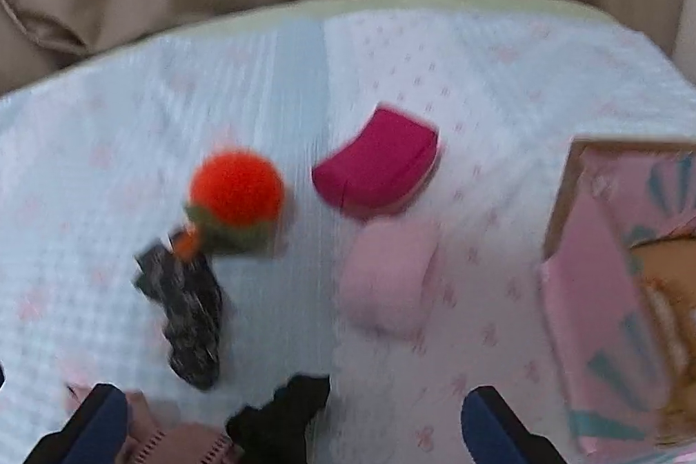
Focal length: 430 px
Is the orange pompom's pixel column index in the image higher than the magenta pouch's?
no
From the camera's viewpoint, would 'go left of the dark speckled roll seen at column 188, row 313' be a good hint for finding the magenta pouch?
no
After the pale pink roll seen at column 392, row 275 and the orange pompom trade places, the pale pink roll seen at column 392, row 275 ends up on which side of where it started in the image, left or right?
left
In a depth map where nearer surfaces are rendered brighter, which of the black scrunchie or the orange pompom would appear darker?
the orange pompom
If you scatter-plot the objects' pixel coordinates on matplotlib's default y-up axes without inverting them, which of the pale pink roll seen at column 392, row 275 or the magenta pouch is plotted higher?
the pale pink roll
